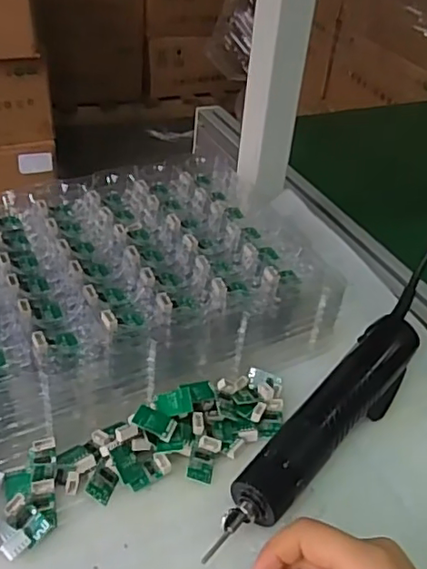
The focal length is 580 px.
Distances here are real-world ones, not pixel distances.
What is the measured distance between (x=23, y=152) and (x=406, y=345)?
1754mm

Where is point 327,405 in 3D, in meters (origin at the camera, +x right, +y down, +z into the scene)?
(0.074, 0.079, 0.377)

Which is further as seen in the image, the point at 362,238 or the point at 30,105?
the point at 30,105

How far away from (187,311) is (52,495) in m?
0.147

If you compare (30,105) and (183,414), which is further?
(30,105)

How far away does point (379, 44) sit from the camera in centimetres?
186.6

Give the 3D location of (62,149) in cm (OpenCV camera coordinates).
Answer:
(-73.8, -65.9, 281.1)

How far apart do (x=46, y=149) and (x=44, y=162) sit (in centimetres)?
5.1

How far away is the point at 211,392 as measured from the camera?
0.399m

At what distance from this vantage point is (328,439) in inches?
14.33

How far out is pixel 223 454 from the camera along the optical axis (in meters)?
0.374

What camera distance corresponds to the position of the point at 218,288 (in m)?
0.420

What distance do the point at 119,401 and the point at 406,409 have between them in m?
0.205

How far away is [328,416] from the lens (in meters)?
0.367

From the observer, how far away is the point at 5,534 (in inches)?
12.54

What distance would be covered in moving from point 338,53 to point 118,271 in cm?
186.9

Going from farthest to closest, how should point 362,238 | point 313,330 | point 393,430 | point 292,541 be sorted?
point 362,238, point 313,330, point 393,430, point 292,541

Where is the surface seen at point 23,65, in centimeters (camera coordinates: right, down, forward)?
(-59.6, -68.5, 180.4)

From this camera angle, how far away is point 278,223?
1.622 ft

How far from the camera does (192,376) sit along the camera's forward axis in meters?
0.415

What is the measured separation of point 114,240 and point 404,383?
24.7 centimetres

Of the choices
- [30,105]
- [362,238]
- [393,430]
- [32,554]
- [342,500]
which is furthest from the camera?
[30,105]

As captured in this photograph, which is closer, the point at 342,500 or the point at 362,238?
the point at 342,500
